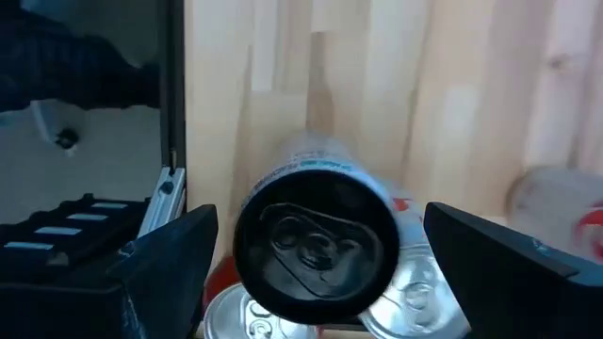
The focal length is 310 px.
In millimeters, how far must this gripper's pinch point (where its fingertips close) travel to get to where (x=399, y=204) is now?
70

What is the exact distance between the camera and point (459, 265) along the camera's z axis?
0.094 metres

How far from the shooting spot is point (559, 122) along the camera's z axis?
0.238m

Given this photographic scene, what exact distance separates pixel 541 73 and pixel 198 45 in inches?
10.37

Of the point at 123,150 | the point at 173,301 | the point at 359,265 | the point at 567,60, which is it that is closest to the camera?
the point at 173,301

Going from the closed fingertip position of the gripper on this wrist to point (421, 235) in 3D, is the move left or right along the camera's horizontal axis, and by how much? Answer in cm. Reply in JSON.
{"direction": "right", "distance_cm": 4.7}

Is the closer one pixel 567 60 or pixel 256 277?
pixel 256 277

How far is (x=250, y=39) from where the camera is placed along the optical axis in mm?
234

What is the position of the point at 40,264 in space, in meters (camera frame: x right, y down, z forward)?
(-0.243, 0.091, 0.286)

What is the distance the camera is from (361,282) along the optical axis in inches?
4.03

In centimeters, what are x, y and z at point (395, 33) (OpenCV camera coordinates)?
(7.2, -10.1, 22.9)

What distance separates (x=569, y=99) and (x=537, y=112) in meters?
0.025

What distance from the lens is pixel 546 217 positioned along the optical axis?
20.8cm

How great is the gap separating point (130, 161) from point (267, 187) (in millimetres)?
799

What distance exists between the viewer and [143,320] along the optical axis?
0.065 metres

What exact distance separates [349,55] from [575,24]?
0.167 meters

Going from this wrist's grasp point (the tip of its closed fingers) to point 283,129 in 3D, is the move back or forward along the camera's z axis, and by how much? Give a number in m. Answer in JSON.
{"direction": "forward", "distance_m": 0.137}

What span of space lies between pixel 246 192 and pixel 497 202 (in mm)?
209

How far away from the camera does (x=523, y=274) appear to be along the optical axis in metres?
0.071

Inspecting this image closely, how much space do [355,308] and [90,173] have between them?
2.961 ft

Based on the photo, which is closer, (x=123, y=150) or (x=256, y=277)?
(x=256, y=277)

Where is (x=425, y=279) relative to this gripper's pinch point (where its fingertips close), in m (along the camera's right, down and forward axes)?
(0.047, 0.033, 0.032)

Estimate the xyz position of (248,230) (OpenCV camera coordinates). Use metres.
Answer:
(-0.017, 0.020, 0.100)

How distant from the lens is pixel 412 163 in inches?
9.75

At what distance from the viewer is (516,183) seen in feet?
0.812

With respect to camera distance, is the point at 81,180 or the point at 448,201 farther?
the point at 81,180

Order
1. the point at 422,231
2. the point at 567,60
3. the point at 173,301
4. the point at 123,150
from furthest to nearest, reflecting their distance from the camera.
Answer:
the point at 123,150, the point at 567,60, the point at 422,231, the point at 173,301
